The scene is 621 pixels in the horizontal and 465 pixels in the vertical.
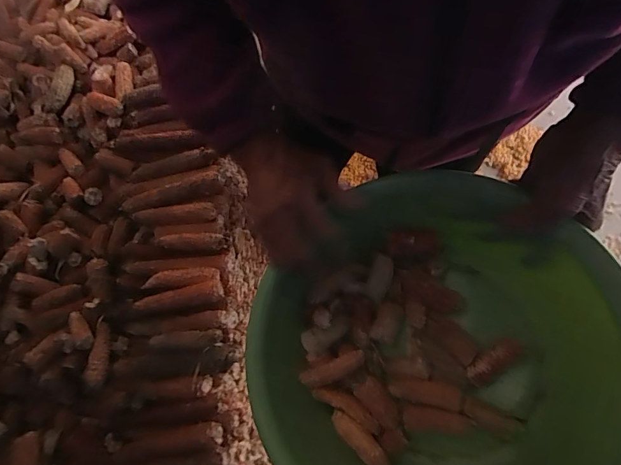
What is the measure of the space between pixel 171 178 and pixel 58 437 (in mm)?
398

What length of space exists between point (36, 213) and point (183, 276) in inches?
11.39

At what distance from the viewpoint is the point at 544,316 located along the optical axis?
42.7cm

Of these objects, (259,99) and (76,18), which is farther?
(76,18)

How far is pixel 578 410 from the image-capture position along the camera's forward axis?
35.9 centimetres

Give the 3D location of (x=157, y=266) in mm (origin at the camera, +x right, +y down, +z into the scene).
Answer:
(-233, 52, 584)

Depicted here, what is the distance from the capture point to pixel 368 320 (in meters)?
0.480

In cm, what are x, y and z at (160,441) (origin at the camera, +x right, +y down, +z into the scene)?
(-20.3, 28.2, 51.8)

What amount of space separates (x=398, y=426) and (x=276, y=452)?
13.9 cm

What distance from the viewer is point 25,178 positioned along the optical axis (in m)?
0.659

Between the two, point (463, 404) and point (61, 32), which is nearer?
point (463, 404)

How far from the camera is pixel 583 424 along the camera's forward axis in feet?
1.141

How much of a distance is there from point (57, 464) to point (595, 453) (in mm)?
597

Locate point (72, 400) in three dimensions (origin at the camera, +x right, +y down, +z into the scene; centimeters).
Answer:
(-34.3, 24.3, 54.5)

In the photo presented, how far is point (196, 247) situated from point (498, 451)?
44.3cm

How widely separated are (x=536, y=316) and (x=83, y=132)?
76.6 cm

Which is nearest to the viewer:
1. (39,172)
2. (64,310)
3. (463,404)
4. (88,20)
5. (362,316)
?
(463,404)

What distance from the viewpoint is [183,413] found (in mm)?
515

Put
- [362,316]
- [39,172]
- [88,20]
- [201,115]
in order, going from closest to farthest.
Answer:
[201,115]
[362,316]
[39,172]
[88,20]

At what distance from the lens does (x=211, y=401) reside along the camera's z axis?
1.732 ft

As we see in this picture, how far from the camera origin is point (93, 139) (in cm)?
68.7

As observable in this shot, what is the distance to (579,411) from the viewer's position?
1.174 ft

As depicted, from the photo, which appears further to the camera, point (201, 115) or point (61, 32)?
point (61, 32)
